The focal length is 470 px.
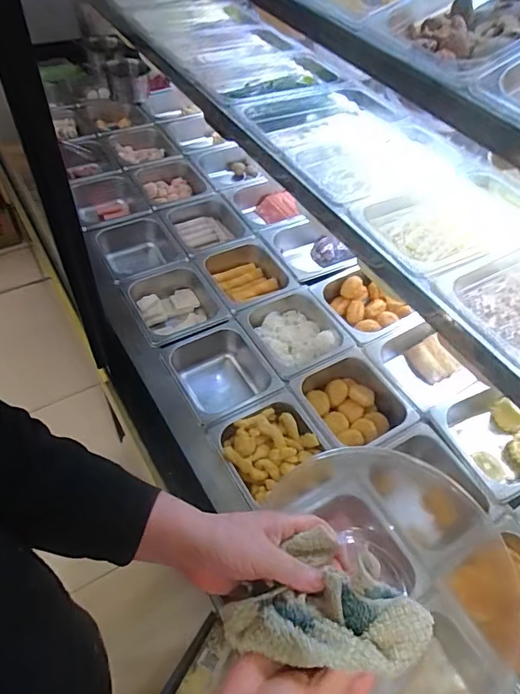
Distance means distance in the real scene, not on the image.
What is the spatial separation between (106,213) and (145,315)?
35.4 cm

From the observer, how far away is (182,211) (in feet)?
3.53

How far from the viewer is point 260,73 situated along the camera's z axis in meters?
1.07

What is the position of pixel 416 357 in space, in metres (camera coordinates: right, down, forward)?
(0.295, 0.020, 0.892)

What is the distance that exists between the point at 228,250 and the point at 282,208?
0.26m

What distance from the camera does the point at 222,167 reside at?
4.190 ft

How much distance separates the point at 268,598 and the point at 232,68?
3.480ft

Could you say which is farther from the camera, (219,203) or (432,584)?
(219,203)

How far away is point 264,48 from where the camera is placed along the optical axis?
1.13 m

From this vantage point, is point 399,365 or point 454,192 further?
point 399,365

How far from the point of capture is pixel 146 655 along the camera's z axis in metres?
1.16

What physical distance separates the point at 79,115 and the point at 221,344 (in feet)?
2.95

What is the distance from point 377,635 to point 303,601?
5.9 cm

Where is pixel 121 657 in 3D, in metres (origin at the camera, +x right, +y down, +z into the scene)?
(-0.338, 0.757, 1.153)

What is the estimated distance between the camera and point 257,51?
114.2 centimetres

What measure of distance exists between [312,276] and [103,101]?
939 millimetres

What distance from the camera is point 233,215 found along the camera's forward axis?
3.610ft

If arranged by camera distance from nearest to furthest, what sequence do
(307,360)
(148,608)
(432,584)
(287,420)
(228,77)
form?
(432,584), (287,420), (307,360), (228,77), (148,608)

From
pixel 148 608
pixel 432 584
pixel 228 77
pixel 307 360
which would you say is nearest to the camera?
pixel 432 584

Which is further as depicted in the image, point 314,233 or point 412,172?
point 314,233

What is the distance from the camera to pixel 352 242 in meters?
0.76

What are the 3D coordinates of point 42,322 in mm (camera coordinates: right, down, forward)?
(-887, -99, 1927)

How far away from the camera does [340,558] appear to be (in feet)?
1.25
